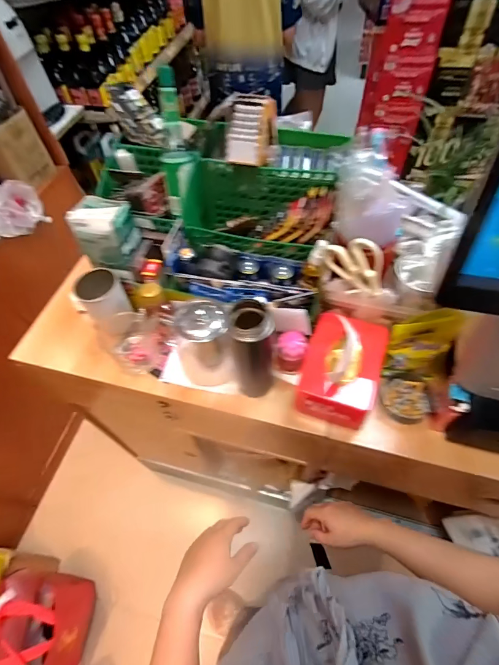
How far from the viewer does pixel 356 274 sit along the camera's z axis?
0.517 m

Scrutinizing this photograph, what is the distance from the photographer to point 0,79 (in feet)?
3.243

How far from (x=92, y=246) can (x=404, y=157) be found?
5.246 feet

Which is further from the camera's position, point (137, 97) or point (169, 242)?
point (137, 97)

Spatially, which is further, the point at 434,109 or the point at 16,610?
the point at 434,109

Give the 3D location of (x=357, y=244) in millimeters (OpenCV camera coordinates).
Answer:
(147, -119, 477)

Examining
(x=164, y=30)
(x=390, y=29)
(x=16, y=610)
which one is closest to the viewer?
(x=16, y=610)

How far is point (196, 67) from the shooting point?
6.265 feet

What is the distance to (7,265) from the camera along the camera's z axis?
1089 mm

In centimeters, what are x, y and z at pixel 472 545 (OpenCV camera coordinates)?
(53.2, 50.7, 80.1)

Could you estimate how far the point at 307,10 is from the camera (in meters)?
1.574

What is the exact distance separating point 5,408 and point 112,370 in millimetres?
817

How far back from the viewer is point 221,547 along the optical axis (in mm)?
439

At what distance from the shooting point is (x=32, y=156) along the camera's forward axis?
109.4cm

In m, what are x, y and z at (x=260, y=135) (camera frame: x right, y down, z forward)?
(0.018, -0.307, 0.558)

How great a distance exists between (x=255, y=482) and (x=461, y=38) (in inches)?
70.18

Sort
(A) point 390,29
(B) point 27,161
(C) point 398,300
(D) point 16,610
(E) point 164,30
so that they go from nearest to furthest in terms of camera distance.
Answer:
(C) point 398,300
(D) point 16,610
(B) point 27,161
(A) point 390,29
(E) point 164,30

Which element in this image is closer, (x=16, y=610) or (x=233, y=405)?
(x=233, y=405)

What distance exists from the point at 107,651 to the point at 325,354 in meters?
1.347

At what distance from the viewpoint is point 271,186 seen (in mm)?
609

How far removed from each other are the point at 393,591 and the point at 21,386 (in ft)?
4.392

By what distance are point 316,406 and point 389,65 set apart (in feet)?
5.185

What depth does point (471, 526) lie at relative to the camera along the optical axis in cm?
81.3
